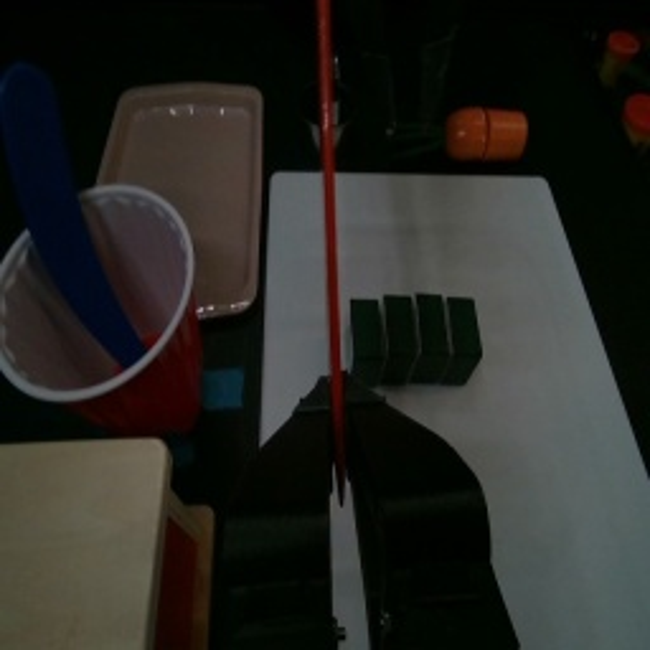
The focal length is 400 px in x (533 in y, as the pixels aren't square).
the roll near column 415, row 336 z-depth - 268 mm
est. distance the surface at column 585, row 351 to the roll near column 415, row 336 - 154 mm
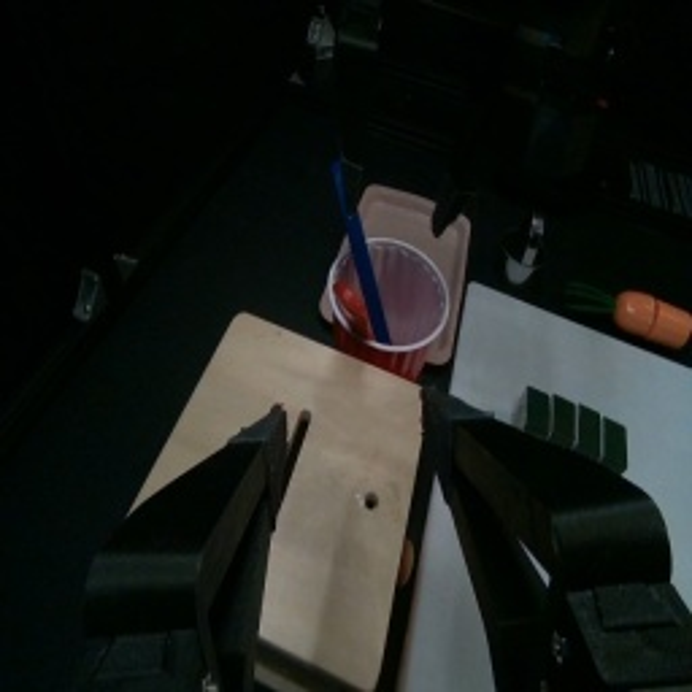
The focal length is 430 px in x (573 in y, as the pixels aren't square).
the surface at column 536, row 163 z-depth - 571 mm
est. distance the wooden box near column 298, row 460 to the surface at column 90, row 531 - 191 mm
